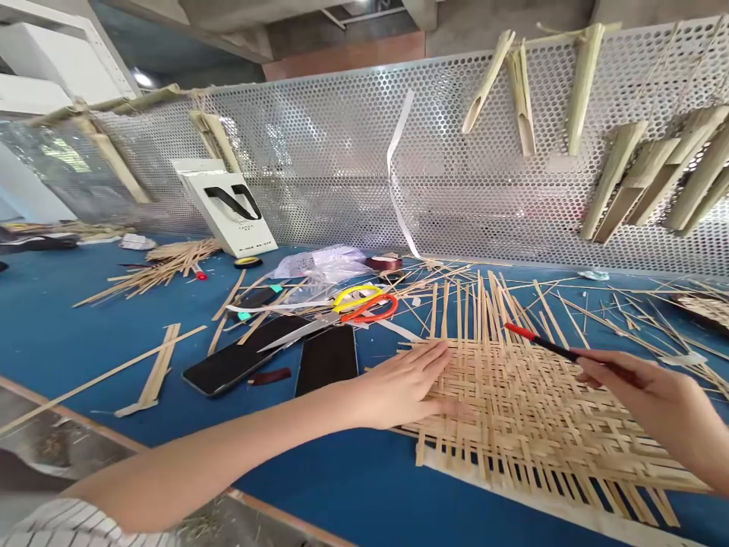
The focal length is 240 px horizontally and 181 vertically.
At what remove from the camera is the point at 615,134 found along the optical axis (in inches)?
12.95

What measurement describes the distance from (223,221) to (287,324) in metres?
0.463

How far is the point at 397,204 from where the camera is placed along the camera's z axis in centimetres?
58.8

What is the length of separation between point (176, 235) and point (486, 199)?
4.274 ft

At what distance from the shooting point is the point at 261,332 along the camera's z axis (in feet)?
1.371

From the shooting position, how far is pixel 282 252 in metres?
0.833

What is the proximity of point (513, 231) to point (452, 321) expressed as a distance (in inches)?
16.01

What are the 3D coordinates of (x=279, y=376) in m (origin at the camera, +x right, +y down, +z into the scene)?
(-0.109, 0.180, 0.341)

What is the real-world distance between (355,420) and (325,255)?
42.2 cm

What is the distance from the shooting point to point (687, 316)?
1.050 ft

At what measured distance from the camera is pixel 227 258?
2.691 feet

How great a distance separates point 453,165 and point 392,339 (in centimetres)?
54.8

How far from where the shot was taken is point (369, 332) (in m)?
0.389

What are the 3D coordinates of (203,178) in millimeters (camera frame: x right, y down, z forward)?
(-364, -293, 627)

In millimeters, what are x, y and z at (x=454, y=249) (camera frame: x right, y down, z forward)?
(250, -88, 626)

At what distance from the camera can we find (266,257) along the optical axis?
2.603 ft

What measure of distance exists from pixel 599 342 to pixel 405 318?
0.978 feet

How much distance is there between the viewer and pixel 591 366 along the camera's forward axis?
0.686 feet
